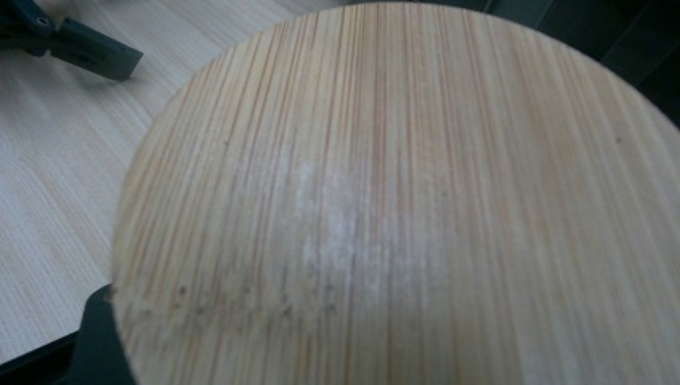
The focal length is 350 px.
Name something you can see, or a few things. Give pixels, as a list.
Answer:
- round bamboo lid [401,199]

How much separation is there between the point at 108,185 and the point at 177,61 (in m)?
0.090

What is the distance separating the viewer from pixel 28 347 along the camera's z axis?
0.428ft

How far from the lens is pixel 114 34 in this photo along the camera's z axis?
22.5 cm

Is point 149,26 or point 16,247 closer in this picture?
point 16,247

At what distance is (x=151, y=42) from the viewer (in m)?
0.222

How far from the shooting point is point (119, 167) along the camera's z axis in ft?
0.570

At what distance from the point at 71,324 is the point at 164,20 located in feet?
0.644

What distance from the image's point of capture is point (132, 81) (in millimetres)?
205

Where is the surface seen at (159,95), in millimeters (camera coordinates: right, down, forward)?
(-103, -56, 199)

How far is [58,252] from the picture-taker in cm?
15.0

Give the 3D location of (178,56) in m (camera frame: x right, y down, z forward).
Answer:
(-0.100, -0.084, 0.216)

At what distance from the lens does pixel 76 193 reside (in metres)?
0.165

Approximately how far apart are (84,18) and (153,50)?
0.062m

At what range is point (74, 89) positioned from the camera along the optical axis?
0.656 feet

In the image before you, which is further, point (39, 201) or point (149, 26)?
point (149, 26)

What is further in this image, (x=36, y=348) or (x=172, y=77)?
(x=172, y=77)

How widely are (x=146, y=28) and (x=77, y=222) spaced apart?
14.2 cm
